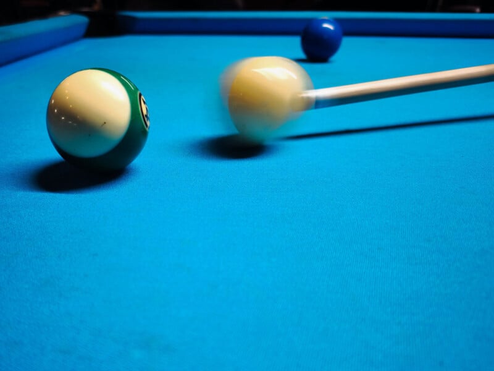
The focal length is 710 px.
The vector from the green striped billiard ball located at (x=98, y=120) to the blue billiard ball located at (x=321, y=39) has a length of 0.395 metres.
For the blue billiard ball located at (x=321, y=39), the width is 0.050 metres.
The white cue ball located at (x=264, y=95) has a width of 0.058 metres.
